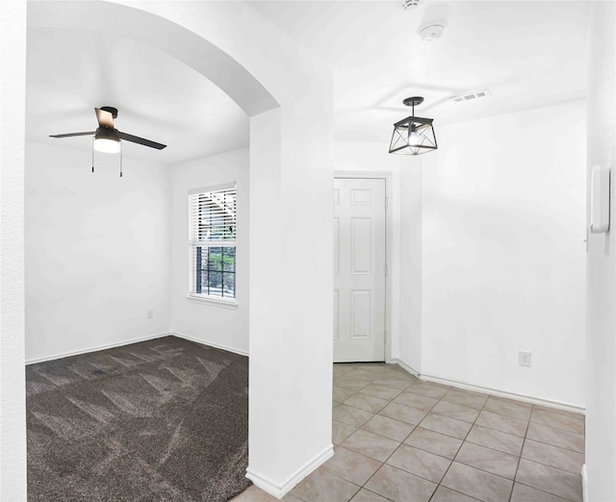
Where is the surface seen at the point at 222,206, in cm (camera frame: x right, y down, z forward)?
(-113, -59, 478)

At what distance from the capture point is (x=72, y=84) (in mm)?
2592

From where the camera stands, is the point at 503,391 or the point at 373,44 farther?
the point at 503,391

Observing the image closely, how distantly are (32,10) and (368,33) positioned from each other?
4.96 ft

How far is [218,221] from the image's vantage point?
484 centimetres

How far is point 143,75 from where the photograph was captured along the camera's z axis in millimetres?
2477

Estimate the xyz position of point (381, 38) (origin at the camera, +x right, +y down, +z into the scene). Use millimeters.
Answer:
(412, -1189, 2020)

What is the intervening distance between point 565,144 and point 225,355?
4.00m

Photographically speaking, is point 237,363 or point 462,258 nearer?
point 462,258

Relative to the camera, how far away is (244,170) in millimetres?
4410

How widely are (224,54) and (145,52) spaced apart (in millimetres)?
908

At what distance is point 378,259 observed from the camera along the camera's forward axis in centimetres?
411

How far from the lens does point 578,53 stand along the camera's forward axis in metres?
2.16

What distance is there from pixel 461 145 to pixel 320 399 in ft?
8.52

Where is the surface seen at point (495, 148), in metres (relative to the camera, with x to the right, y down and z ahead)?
(1.65, -0.90, 3.17)

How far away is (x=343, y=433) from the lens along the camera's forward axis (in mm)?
2516

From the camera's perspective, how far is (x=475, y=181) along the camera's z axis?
10.7 feet

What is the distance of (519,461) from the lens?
7.19 ft

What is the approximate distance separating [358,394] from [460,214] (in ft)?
6.20

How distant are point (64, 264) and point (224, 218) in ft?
6.34

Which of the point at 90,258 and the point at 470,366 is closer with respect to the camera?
the point at 470,366

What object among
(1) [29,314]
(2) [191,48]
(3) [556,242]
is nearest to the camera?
(2) [191,48]

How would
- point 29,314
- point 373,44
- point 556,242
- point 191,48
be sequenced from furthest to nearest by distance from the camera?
point 29,314
point 556,242
point 373,44
point 191,48
